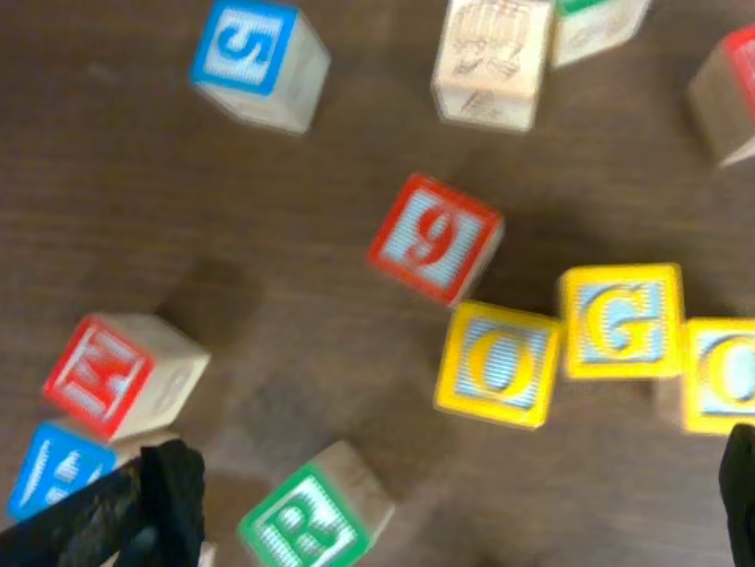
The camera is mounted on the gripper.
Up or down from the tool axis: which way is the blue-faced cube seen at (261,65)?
up
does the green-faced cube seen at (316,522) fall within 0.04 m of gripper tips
no
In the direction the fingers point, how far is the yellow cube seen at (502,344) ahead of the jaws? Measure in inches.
about 2 in
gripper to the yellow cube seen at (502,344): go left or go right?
right
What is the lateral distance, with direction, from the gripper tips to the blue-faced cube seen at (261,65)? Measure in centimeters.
left by 6 cm
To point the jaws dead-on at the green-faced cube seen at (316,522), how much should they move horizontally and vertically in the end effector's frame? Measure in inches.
left by 1 in and down by 2 in
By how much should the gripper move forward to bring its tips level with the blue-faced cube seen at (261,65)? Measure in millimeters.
about 106 mm
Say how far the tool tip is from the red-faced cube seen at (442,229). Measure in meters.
about 0.07 m
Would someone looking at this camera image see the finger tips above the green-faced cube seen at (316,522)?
yes
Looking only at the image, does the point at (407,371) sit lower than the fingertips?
no
